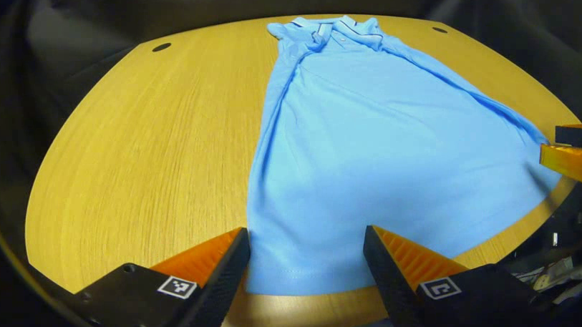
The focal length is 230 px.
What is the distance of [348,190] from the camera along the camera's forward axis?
0.180m

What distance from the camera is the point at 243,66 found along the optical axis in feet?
1.069

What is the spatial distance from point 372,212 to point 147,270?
0.513 ft

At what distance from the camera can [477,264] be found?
0.123 metres

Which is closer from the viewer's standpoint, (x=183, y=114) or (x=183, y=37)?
(x=183, y=114)

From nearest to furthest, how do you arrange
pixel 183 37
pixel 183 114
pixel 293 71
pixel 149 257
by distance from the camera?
1. pixel 149 257
2. pixel 183 114
3. pixel 293 71
4. pixel 183 37

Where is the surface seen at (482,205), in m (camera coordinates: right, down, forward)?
(0.172, 0.051, 0.152)

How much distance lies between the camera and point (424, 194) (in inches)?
6.68

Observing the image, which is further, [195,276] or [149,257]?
[149,257]

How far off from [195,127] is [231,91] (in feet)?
0.257

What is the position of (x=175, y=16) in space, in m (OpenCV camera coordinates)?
(-0.350, -0.460, 0.466)

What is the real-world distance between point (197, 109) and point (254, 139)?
10.1 centimetres

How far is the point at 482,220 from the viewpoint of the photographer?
0.473 feet

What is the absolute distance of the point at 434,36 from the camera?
0.430 meters

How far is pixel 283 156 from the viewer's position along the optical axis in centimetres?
20.7

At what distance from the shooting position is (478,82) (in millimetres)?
278

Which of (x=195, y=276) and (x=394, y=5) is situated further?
(x=394, y=5)

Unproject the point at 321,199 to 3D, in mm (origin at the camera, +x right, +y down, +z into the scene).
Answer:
(24, 33, 177)

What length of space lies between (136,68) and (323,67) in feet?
1.328

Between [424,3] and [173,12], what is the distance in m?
0.816

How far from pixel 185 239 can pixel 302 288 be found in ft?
0.318

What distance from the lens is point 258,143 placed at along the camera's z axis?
0.215 m

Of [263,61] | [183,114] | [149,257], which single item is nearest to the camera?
[149,257]
